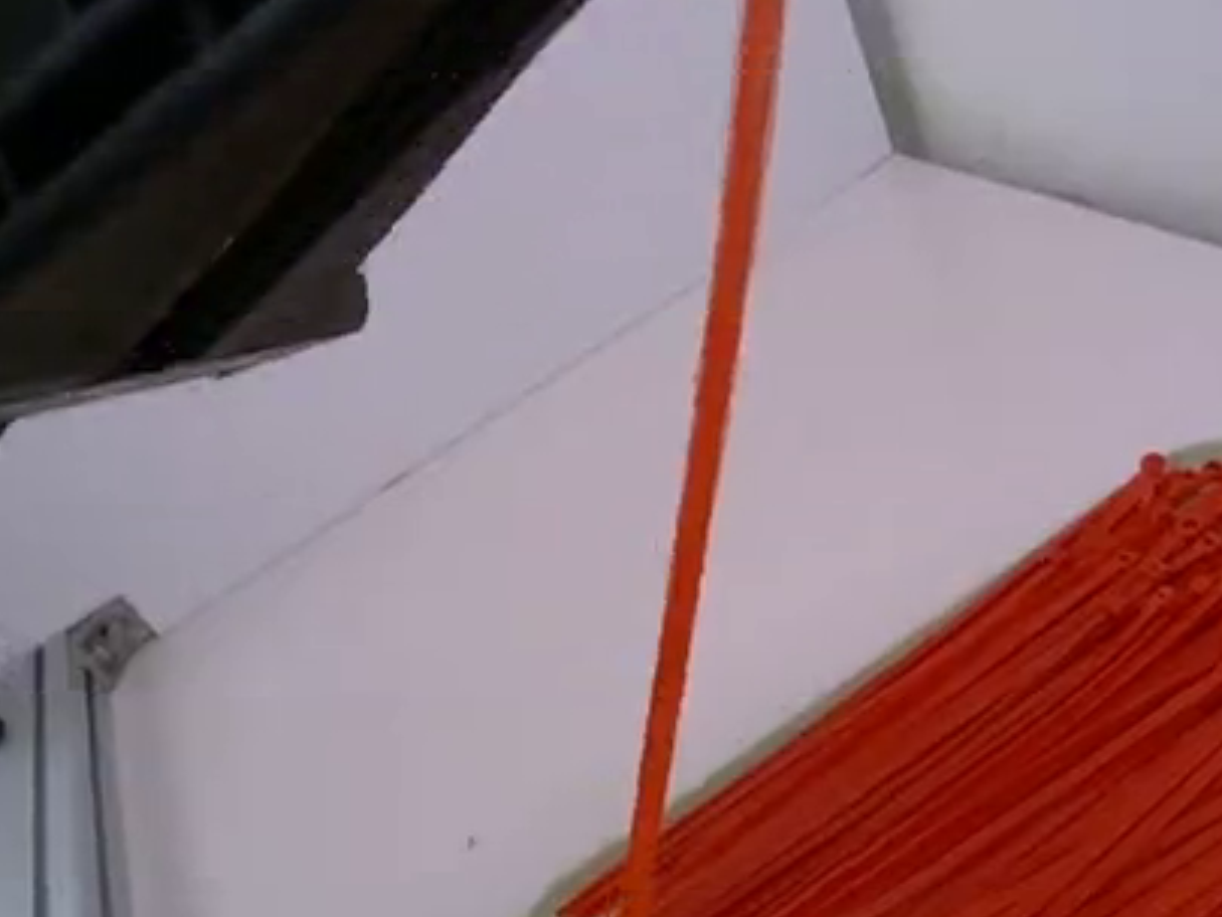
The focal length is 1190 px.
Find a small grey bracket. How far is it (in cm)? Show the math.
Position in the image: (113, 631)
Opposite edges: (82, 667), (137, 611)
Size in the image = sqrt((137 - 82)**2 + (667 - 611)**2) = 78 px
Real size ~ 4.8 cm
Distance from the camera = focal length * real size / size in the image = 1190 * 4.8 / 78 = 73.2 cm
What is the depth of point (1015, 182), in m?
0.801
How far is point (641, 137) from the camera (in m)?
0.772
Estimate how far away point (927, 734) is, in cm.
46.1
